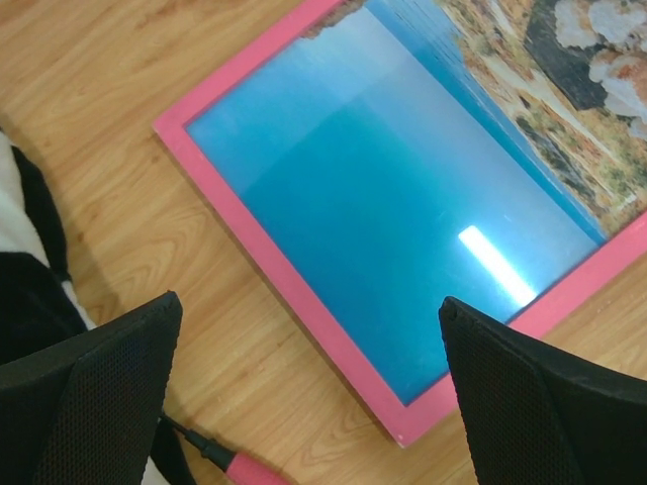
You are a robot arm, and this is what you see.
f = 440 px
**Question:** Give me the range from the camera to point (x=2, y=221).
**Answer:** Approx. 11.8 in

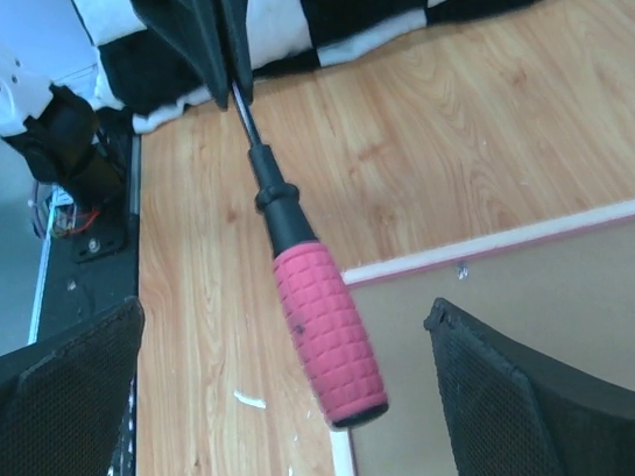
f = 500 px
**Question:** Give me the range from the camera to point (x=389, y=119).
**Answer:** Approx. 22.5 in

